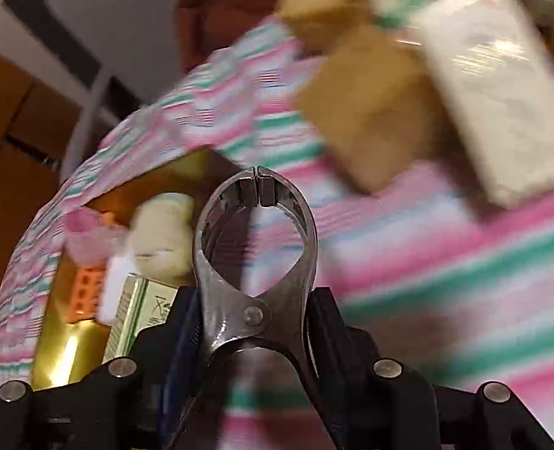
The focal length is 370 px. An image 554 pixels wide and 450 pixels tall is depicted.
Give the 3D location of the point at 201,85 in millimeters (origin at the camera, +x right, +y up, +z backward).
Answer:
(-95, 177, -446)

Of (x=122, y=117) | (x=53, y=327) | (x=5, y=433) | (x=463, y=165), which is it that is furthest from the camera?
(x=122, y=117)

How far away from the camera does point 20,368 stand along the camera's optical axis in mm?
509

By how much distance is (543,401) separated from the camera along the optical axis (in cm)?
12.6

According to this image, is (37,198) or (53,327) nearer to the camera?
(53,327)

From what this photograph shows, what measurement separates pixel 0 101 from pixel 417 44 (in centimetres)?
155.0

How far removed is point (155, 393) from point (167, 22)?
3.416 feet

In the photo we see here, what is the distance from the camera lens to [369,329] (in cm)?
19.9

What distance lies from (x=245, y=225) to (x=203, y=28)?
0.548 metres

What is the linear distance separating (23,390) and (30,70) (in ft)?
5.588

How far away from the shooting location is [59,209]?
0.665 meters

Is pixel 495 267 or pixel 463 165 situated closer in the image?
pixel 495 267

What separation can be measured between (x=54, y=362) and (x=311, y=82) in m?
0.401

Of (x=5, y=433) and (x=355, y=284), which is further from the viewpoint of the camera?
(x=355, y=284)

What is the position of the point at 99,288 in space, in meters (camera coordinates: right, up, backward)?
(-0.183, -0.069, -0.357)

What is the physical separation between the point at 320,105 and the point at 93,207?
32.8 cm

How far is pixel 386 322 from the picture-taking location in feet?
0.639

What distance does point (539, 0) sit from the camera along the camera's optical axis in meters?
0.136

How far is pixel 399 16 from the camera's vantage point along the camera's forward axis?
0.705 ft

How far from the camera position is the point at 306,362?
0.096m

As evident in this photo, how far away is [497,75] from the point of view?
133 millimetres

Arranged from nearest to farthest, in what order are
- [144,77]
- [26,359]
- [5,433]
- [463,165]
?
[5,433]
[463,165]
[26,359]
[144,77]

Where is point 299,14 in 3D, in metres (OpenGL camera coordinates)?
(0.021, 0.176, -0.280)
